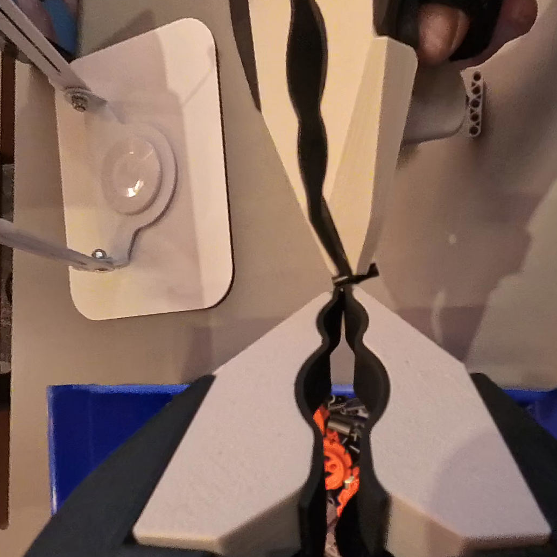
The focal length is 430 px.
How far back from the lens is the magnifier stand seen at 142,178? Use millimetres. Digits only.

385

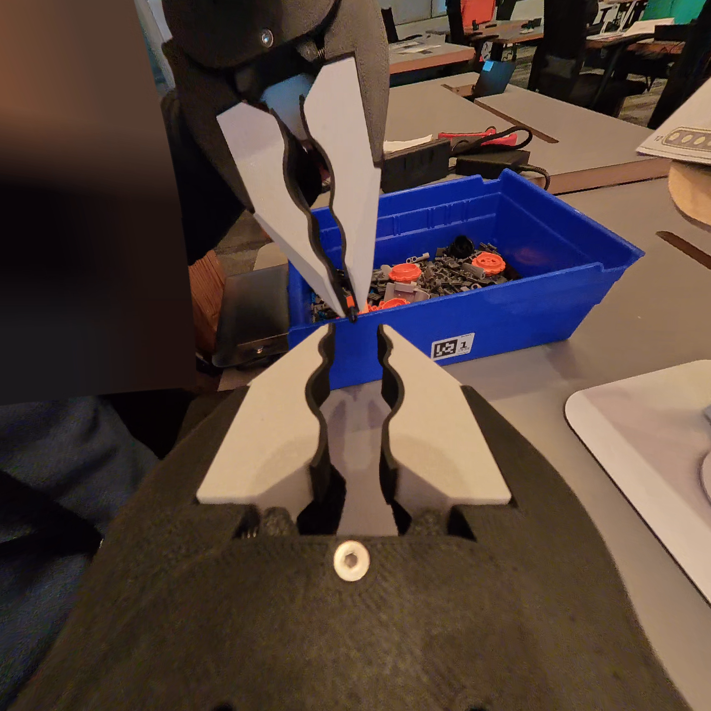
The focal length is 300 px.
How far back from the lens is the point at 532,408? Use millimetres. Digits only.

267

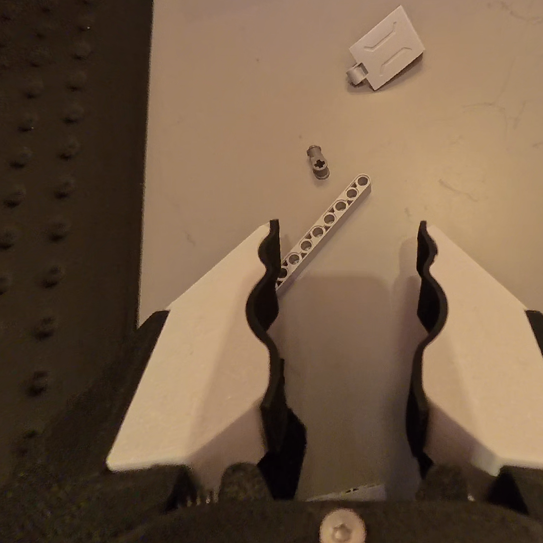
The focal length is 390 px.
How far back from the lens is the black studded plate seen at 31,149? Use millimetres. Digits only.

217

